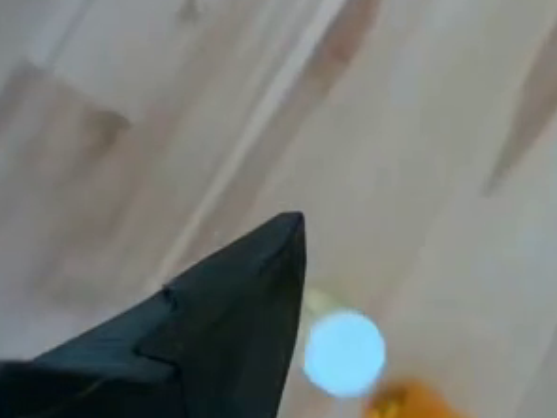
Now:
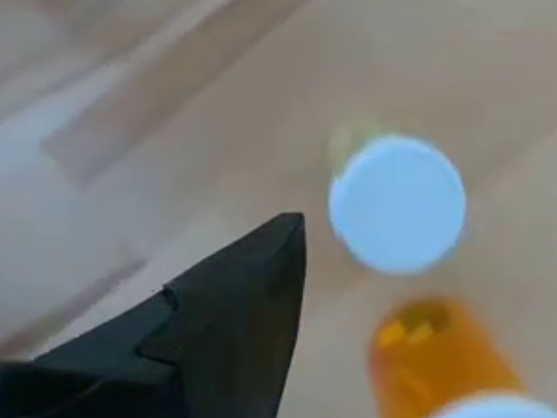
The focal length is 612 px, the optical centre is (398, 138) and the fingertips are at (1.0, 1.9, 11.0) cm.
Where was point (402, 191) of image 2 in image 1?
[344, 346]
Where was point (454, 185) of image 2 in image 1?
[372, 330]
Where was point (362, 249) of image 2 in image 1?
[334, 387]
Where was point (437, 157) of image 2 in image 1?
[358, 317]
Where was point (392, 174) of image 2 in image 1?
[334, 339]
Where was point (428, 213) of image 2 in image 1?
[362, 352]
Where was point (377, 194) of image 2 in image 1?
[330, 354]
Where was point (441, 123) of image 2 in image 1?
[353, 274]
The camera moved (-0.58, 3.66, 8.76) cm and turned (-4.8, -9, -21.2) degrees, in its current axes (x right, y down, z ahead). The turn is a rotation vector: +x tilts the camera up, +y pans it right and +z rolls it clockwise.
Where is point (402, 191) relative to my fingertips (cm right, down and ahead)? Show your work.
In image 1: (344, 346)
Lens distortion: small
Without the rotation = (344, 346) rotated by (4.8, 9, 21.2) degrees = (378, 275)
Shift in y = 275 - 191 = 84 px
Pixels from centre = 275 - 138 = 137 px
Depth = (focal length * move down - pixels from centre * move ahead) / shift = (612 * 3.66 - 137 * 8.76) / 84 = (2239.92 - 1200.12) / 84 = 1039.8 / 84 = 12.4 cm
Right of the camera = (x - centre x) * depth / focal length = (402 - 398) * 12.4 / 612 = 0.1 cm
Down from the camera = (y - centre y) * depth / focal length = (191 - 138) * 12.4 / 612 = 1.1 cm
Offset = (right, down, depth) - fingertips = (0.1, 1.1, 12.4) - (1.0, 1.9, 11.0) = (-0.9, -0.8, 1.4) cm
Is that point where the fingertips would close? no
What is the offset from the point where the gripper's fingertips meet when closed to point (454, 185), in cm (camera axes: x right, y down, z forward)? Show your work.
In image 1: (372, 330)
Lens distortion: small
Without the rotation = (372, 330) rotated by (4.8, 9, 21.2) degrees = (409, 271)
Shift in y = 271 - 185 = 86 px
Pixels from centre = 271 - 138 = 133 px
Depth = (focal length * move down - pixels from centre * move ahead) / shift = (612 * 3.66 - 133 * 8.76) / 86 = (2239.92 - 1165.08) / 86 = 1074.84 / 86 = 12.5 cm
Right of the camera = (x - centre x) * depth / focal length = (454 - 398) * 12.5 / 612 = 1.1 cm
Down from the camera = (y - centre y) * depth / focal length = (185 - 138) * 12.5 / 612 = 1.0 cm
Offset = (right, down, depth) - fingertips = (1.1, 1.0, 12.5) - (1.0, 1.9, 11.0) = (0.1, -0.9, 1.5) cm
Is that point where the fingertips would close? no
